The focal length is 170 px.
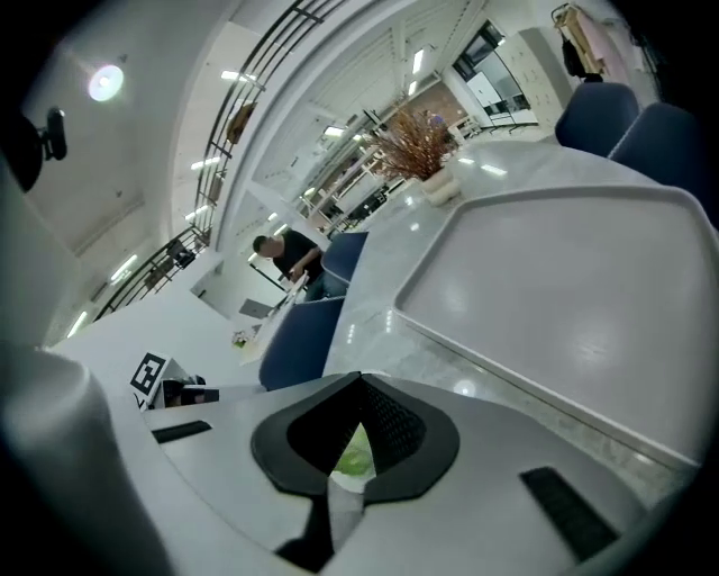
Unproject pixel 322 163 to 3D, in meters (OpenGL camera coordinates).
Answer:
(-0.599, 2.054, -2.279)

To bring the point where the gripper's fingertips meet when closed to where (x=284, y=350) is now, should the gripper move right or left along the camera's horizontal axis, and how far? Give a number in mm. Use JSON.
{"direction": "left", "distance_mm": 203}

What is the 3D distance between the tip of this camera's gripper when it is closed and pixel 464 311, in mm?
154

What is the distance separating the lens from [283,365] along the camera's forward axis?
1.338 feet

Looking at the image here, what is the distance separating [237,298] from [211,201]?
2908mm

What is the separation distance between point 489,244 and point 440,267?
0.262ft

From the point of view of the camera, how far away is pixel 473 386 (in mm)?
135

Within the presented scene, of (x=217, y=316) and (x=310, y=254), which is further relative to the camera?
(x=217, y=316)

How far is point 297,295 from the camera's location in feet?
3.75

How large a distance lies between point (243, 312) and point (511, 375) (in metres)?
1.54

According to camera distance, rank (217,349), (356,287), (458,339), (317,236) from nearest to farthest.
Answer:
(458,339), (356,287), (217,349), (317,236)

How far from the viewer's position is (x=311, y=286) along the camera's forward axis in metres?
1.71

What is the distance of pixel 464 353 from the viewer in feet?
0.49

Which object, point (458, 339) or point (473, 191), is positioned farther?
point (473, 191)

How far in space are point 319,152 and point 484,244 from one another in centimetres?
297.7

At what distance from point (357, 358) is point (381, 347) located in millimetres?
53

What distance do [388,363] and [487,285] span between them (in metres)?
0.17

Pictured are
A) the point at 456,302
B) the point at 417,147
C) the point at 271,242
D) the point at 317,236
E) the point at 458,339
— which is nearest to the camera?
the point at 458,339

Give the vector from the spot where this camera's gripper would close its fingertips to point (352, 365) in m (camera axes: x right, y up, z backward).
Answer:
(-0.008, -0.072, -0.179)

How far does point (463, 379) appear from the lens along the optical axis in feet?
0.48

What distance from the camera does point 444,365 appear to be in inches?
6.81

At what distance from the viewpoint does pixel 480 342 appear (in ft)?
0.48

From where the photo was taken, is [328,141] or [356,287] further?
[328,141]

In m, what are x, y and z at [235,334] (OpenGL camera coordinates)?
(-0.891, -0.291, -1.033)

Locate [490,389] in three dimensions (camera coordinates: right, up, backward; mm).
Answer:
(119, -88, -122)

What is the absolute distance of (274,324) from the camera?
3.424ft

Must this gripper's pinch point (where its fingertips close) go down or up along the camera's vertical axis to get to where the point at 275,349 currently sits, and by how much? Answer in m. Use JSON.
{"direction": "down", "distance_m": 0.100}
